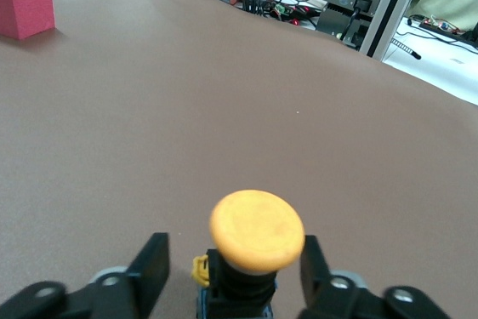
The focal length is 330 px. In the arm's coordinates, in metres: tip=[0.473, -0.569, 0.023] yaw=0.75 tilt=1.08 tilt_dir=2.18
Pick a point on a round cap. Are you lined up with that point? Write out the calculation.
Round cap: pixel (258, 230)
Spot straight below the gripper: (234, 261)
Offset right in the image ≈ 0.001 m
Offset up in the image ≈ -0.015 m, ignoring height (the point only appears above the landing spot because of the viewpoint)
Image right, in the arm's axes = (cos(yaw), sin(yaw)) = (cos(0.75), sin(0.75)) = (0.732, 0.682)
Image up, in the arm's axes = (-sin(yaw), cos(yaw)) = (-0.682, 0.732)
Move = offset right · image right + offset up · image up = 0.001 · (0.732, 0.682) + (-0.015) · (-0.682, 0.732) = (0.011, -0.010) m
New position = tip + move = (0.473, -0.569) + (0.011, -0.010) = (0.484, -0.579) m
Distance to move = √(0.011² + (-0.010)²) = 0.015 m
Lined up (within 0.02 m)? 0.015 < 0.02, so yes
